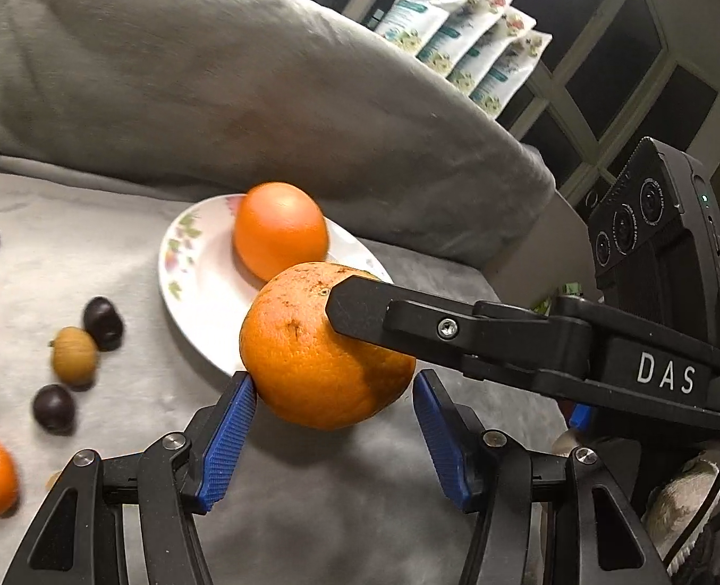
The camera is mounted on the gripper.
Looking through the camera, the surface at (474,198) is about 37 cm away.
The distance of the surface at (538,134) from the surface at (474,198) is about 134 cm.
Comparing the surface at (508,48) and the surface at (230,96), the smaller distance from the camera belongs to the surface at (230,96).
